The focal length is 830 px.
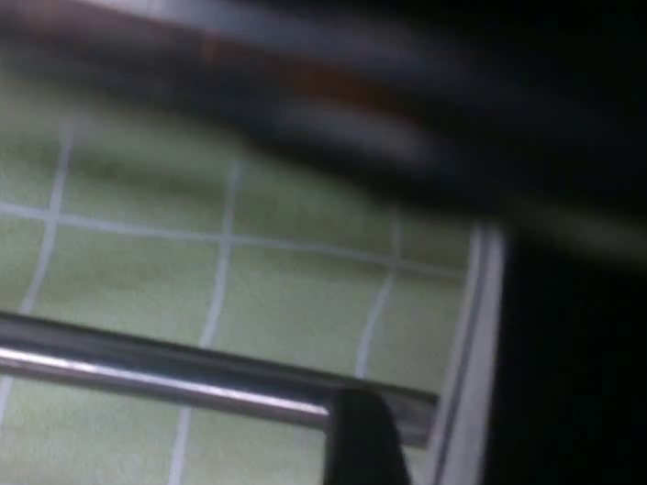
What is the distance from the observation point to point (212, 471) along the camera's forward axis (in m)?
0.219

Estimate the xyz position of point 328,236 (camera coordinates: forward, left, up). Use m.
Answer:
(0.243, -0.001, 0.002)

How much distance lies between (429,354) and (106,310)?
0.094 m

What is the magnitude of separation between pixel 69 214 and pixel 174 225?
0.096 ft

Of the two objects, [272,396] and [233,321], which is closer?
[272,396]

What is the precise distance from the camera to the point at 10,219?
215 mm

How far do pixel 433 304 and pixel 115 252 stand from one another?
9.4 centimetres

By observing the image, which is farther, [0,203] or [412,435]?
[0,203]

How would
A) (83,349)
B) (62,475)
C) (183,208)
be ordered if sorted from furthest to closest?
1. (183,208)
2. (62,475)
3. (83,349)

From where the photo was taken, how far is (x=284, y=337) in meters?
0.233

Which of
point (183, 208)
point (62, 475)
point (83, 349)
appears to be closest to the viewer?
point (83, 349)

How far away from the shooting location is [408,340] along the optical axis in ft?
0.803

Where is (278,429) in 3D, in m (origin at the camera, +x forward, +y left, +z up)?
(0.227, 0.012, -0.051)

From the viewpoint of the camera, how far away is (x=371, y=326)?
0.793 ft

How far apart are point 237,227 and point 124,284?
0.036 m

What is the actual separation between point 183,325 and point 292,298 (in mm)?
32

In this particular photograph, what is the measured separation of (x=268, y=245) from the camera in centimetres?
23.6

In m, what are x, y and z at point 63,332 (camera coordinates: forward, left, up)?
(0.152, 0.049, -0.017)

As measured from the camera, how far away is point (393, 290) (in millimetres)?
246

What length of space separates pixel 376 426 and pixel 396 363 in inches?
5.48

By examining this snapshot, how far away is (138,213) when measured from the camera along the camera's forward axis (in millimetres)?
226

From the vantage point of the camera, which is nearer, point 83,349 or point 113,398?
point 83,349

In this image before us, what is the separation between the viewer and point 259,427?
0.740 ft
